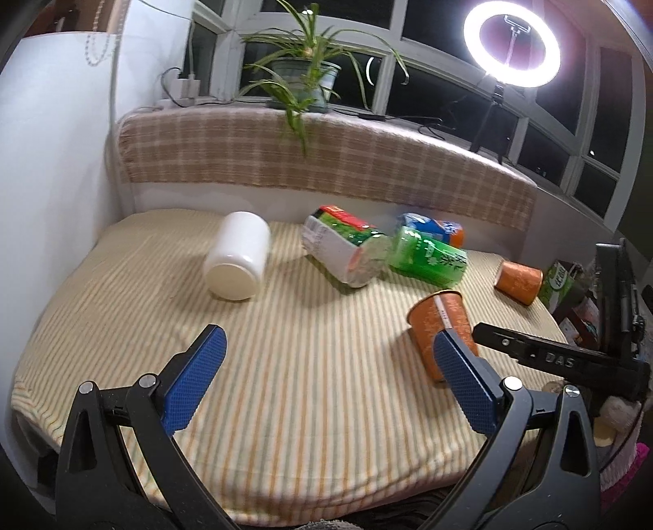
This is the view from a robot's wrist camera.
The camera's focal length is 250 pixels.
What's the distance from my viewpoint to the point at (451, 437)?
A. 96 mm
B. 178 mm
B. 178 mm
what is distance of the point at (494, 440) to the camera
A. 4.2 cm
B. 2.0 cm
A. 4.2 cm
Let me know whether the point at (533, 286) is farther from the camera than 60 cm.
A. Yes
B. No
B. No
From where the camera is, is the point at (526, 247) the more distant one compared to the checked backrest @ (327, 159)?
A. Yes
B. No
A. Yes
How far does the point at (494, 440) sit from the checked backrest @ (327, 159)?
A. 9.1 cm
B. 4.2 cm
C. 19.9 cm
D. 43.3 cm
D. 43.3 cm
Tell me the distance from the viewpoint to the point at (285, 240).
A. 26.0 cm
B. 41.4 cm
B. 41.4 cm
